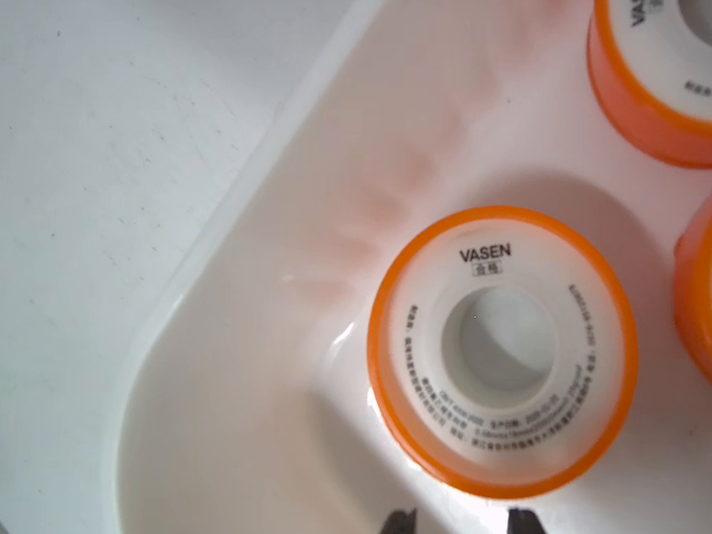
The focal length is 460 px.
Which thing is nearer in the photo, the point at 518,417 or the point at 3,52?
the point at 518,417

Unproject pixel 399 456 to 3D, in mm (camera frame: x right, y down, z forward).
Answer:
(16, 58, 149)

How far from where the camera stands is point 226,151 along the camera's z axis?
18.7cm

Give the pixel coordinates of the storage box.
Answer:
(249,492)

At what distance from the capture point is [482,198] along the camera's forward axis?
0.14 m

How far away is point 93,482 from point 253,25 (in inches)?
7.05

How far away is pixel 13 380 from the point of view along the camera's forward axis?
22.8 cm

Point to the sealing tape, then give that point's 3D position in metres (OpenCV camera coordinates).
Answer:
(501, 349), at (0.045, 0.024, 0.134)

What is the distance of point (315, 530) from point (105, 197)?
0.15m

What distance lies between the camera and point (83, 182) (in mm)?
216

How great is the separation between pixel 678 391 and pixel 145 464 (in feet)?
0.44

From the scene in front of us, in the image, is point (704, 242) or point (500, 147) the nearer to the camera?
point (704, 242)

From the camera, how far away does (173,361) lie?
11.6 cm

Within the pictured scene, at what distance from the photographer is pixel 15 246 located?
9.08 inches

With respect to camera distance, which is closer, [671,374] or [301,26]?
[671,374]

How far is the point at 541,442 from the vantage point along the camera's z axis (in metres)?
0.10

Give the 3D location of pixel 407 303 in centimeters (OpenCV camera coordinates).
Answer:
(1.5, 0.9, 12.0)

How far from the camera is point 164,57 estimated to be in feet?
0.66

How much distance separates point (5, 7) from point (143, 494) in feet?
0.74
